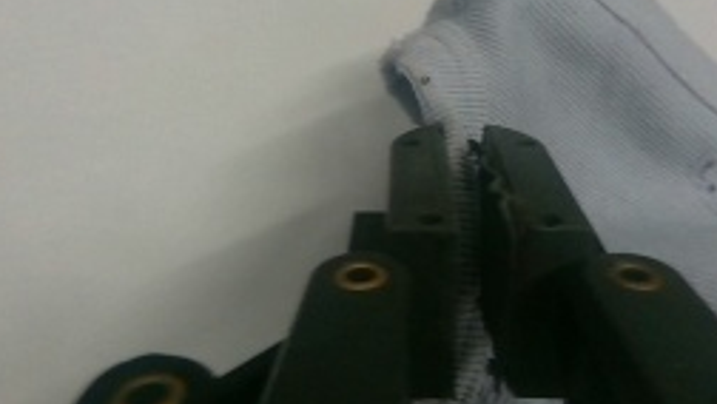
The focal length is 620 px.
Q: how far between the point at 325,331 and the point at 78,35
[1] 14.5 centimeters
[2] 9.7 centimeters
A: 1
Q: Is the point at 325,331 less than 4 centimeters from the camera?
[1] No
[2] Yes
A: 1
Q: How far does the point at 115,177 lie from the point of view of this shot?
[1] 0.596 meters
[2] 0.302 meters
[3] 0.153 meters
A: 3
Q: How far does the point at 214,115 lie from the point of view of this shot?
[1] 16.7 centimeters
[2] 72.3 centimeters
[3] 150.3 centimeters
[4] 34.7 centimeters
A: 1
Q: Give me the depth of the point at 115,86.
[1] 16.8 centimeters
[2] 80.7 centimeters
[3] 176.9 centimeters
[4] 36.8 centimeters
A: 1
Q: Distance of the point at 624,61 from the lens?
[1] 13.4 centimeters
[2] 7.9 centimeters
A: 1
